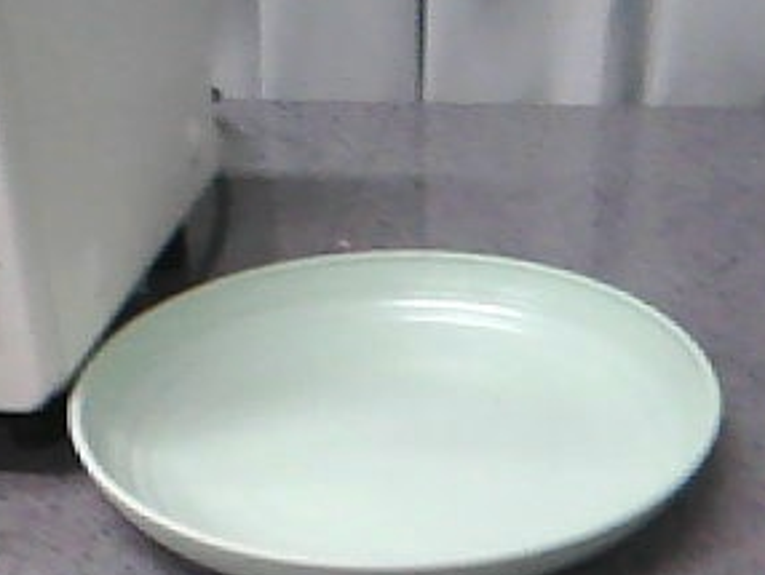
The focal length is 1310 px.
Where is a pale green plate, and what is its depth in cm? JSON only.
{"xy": [357, 423], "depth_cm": 42.8}
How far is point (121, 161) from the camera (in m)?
0.441
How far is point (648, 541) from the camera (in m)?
0.377
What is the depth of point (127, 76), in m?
0.440
